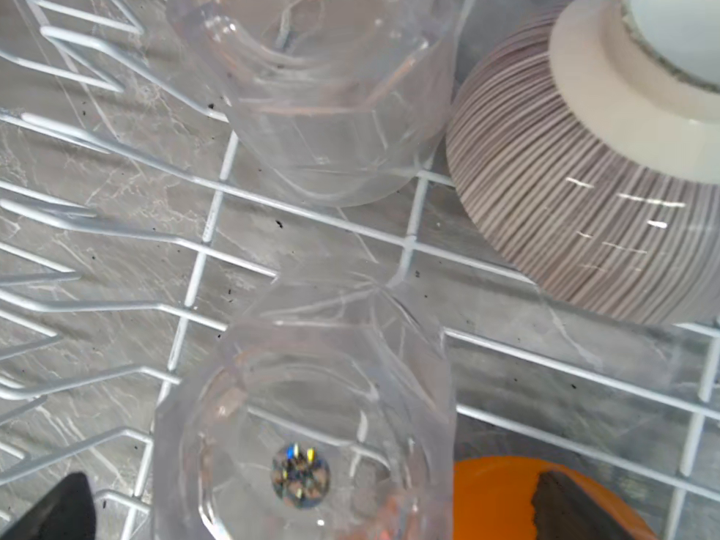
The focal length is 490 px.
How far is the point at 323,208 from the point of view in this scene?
0.22 meters

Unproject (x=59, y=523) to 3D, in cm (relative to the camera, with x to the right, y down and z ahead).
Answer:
(-5.1, 3.9, 8.2)

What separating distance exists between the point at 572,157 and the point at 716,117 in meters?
0.03

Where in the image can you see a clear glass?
(302, 498)

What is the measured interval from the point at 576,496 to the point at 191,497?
7.5 cm

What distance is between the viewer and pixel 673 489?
217 mm

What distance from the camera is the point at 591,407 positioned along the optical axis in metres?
0.22

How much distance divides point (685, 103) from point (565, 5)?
0.05 m

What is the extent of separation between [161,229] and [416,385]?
16.2 centimetres

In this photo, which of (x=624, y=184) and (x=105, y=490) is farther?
(x=105, y=490)

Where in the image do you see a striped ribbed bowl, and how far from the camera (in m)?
(639, 172), 0.134 m

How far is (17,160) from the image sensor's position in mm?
226

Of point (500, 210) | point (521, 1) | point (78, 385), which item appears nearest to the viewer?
point (500, 210)

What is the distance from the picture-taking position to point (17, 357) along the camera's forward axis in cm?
23.1

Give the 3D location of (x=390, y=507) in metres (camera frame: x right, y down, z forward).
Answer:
(0.005, 0.045, 0.109)

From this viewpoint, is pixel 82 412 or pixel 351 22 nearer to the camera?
pixel 351 22

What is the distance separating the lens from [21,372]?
0.760 ft

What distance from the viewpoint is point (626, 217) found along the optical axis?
0.14 m

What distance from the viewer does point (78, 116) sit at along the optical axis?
0.22 meters
